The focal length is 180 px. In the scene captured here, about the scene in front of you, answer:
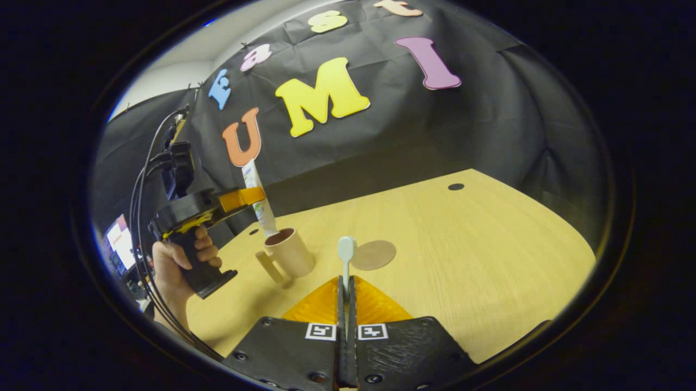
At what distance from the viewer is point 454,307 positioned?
0.145 m

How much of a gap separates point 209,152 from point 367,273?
4.203 feet

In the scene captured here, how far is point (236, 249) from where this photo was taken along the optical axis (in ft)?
1.939

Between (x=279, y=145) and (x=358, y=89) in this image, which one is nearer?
(x=358, y=89)

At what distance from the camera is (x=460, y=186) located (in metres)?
0.469

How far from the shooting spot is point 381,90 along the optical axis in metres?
0.508

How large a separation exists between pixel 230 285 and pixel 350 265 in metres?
0.348

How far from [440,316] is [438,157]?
588 mm

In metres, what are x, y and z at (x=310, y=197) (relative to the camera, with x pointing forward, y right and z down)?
(0.777, -0.182, -0.017)

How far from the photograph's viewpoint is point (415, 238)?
326 millimetres

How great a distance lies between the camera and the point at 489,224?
0.854 ft

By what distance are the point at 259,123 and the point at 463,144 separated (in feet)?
3.016

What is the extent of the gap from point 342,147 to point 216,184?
957 mm

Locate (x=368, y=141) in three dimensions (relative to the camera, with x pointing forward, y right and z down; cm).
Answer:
(61.0, 6.9, -24.9)

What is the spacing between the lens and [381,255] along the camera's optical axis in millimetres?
310

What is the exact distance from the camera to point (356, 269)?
29.3cm

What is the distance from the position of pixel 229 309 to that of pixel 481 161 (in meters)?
0.934

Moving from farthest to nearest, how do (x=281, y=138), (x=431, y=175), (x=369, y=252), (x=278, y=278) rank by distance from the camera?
(x=281, y=138) > (x=431, y=175) > (x=369, y=252) > (x=278, y=278)

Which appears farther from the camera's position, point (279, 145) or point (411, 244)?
point (279, 145)

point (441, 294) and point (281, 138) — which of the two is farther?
point (281, 138)

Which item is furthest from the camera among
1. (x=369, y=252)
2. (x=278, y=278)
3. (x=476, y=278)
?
(x=369, y=252)

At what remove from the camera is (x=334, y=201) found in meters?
0.757

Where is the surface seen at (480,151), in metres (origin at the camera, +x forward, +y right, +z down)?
(0.501, 0.497, -0.214)
